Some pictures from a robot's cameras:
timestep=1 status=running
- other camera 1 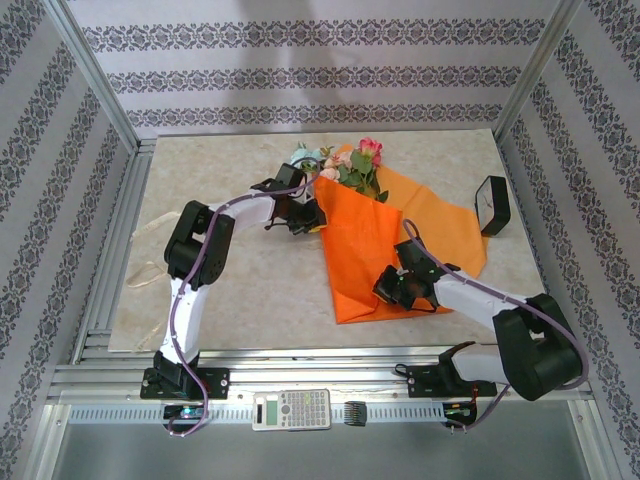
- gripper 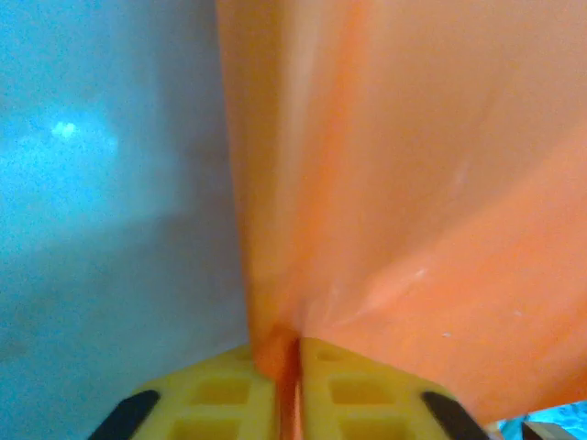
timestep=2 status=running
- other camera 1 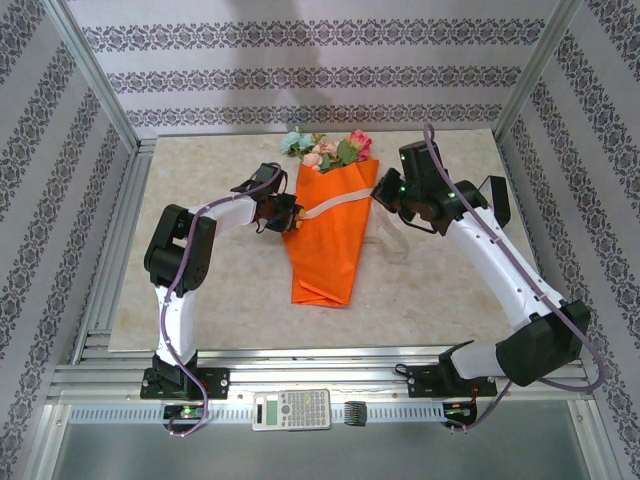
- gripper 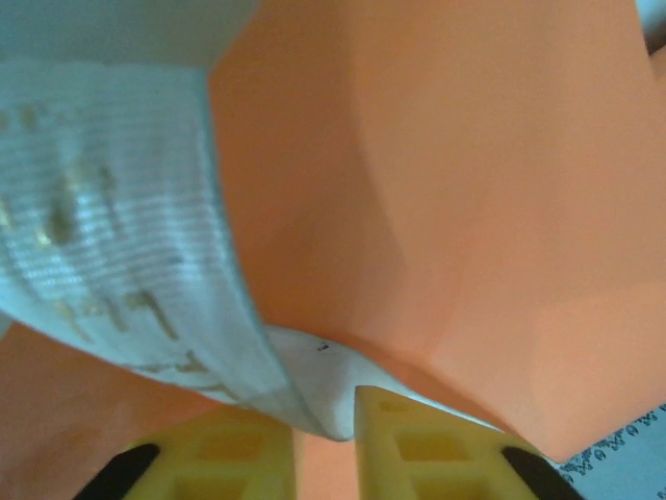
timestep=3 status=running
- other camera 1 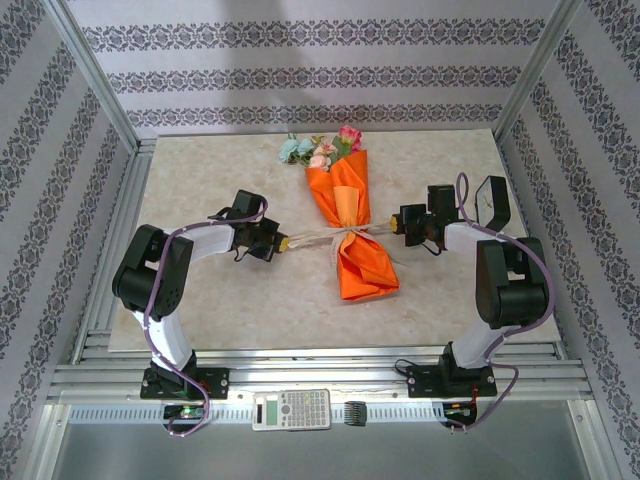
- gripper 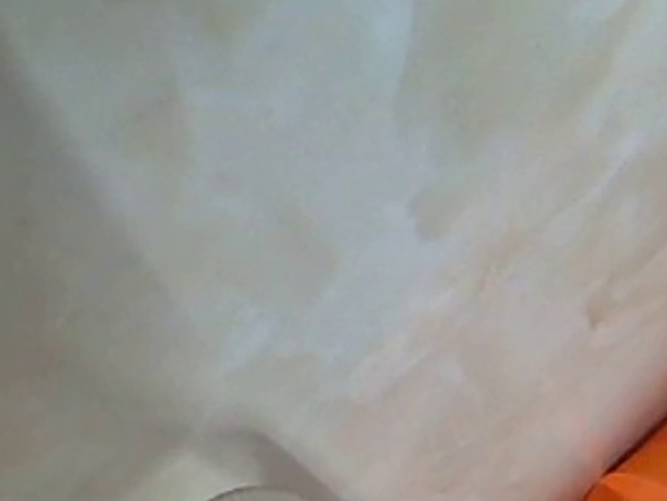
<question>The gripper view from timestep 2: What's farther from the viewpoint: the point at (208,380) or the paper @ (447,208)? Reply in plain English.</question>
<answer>Farther: the paper @ (447,208)</answer>
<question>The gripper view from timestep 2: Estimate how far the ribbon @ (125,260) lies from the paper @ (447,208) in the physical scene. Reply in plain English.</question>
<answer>Approximately 6.6cm.</answer>
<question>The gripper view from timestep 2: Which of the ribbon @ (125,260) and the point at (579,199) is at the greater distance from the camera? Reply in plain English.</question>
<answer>That's the point at (579,199).</answer>
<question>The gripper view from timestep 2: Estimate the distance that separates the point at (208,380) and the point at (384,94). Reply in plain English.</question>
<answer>approx 5.8cm</answer>
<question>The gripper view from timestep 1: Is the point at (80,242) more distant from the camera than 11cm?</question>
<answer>no</answer>
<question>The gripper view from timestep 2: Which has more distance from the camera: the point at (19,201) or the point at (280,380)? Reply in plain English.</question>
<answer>The point at (280,380) is the more distant one.</answer>
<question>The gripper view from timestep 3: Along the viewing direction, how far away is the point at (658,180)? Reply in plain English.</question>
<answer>Estimated at 13.3cm.</answer>
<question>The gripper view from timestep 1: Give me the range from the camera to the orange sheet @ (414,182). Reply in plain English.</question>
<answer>I'd say 11.4cm.</answer>
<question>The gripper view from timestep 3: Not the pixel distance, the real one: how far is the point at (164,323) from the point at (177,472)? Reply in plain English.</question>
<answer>I'd say 2.5cm.</answer>
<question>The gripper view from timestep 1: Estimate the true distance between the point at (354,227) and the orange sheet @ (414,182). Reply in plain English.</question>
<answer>I'd say 2.4cm.</answer>
